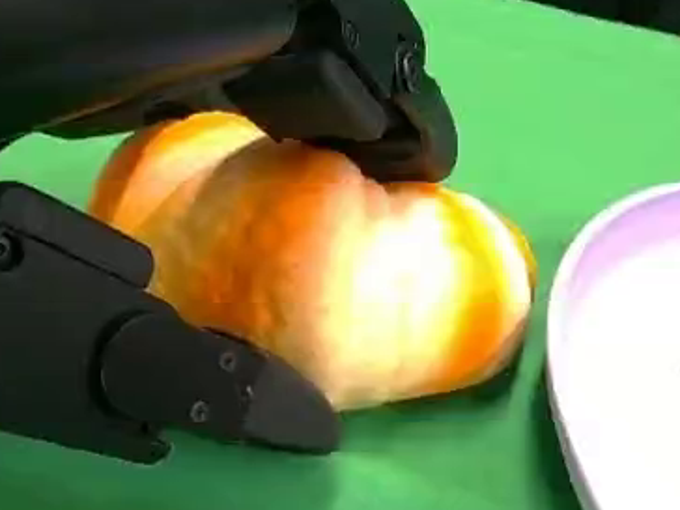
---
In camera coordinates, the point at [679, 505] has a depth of 154 mm.
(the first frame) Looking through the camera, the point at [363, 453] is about 154 mm away.
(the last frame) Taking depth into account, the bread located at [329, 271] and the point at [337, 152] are 23 mm apart.
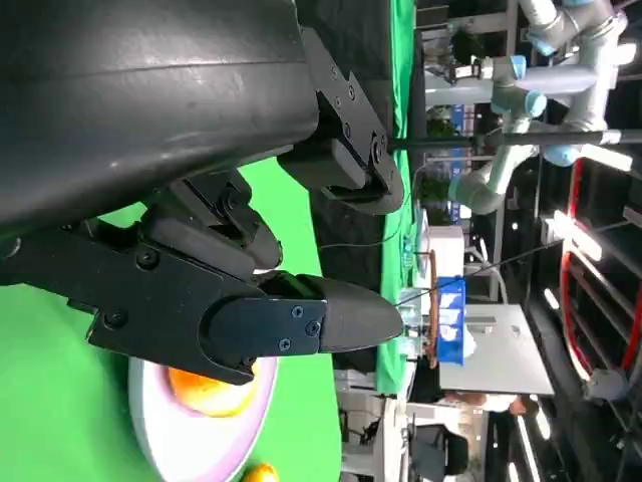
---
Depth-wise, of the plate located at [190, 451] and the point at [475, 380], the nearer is the plate located at [190, 451].
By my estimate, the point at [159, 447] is 236 mm from the camera.
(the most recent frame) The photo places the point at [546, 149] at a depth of 1584 mm.
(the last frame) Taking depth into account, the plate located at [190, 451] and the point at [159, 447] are 38 mm apart.
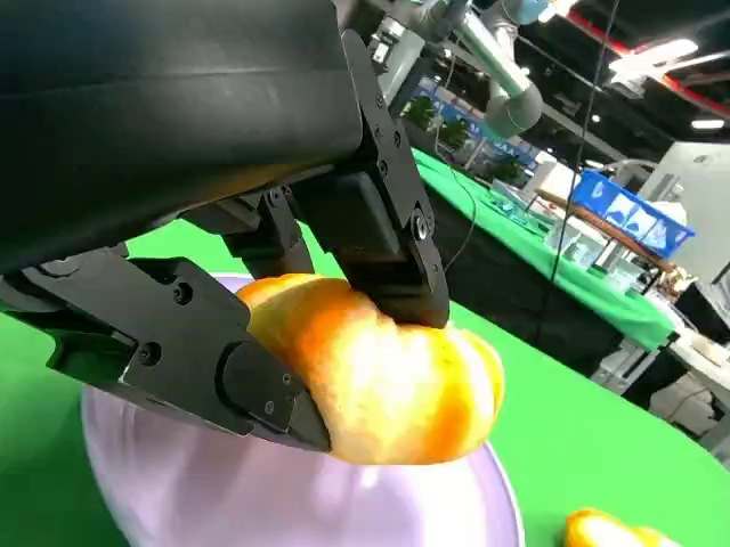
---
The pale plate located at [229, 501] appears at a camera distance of 155 mm.
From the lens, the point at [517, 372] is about 437 mm away.
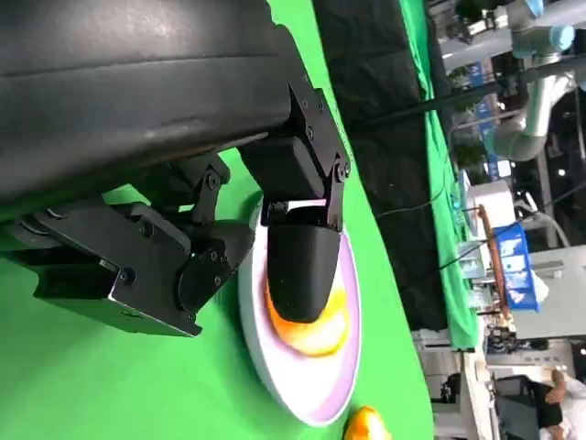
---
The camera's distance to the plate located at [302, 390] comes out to 273 mm.
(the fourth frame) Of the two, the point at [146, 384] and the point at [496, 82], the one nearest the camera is the point at [146, 384].
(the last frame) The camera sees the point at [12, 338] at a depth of 123 mm.
